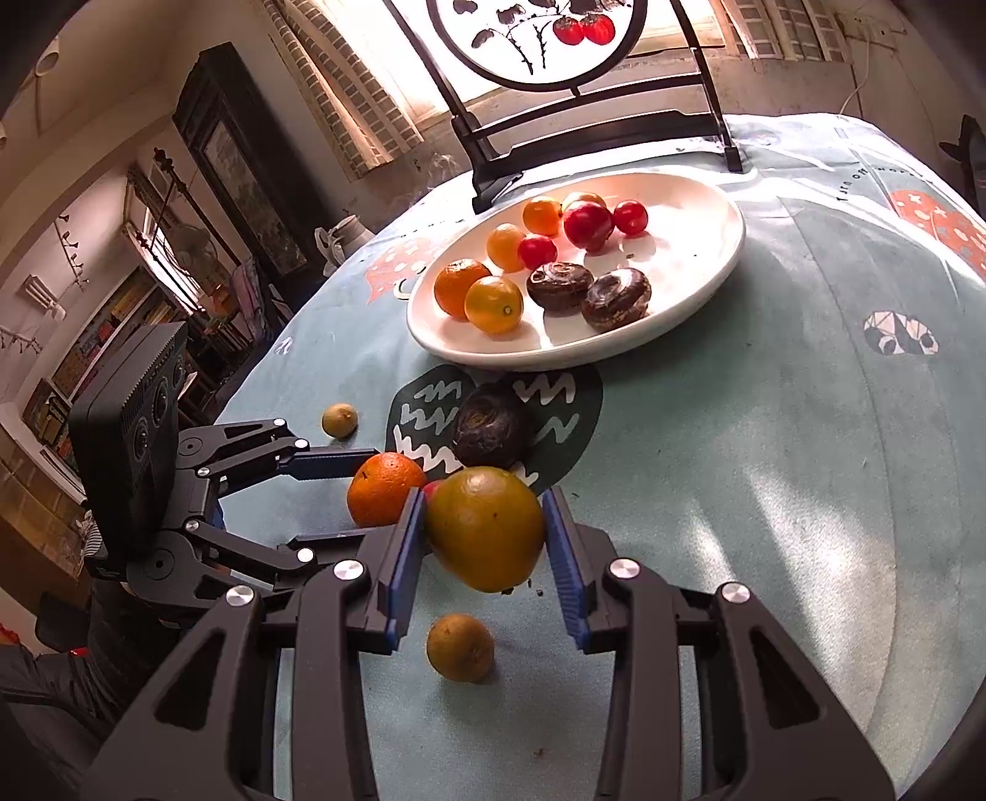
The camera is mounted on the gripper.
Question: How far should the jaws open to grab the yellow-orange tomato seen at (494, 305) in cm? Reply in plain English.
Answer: For the yellow-orange tomato seen at (494, 305), the width is 4 cm.

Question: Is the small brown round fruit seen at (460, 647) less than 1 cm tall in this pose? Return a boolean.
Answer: false

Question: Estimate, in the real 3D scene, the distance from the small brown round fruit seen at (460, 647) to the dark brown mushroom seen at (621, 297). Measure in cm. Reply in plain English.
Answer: Straight-line distance, the small brown round fruit seen at (460, 647) to the dark brown mushroom seen at (621, 297): 18 cm.

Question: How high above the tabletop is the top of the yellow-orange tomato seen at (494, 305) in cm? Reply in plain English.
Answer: The top of the yellow-orange tomato seen at (494, 305) is 4 cm above the tabletop.

